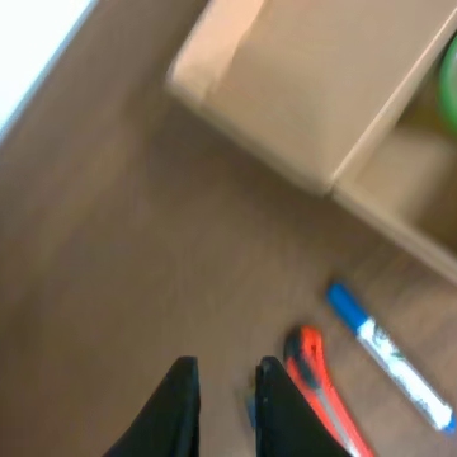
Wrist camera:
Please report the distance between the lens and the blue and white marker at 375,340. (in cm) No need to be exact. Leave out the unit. 33
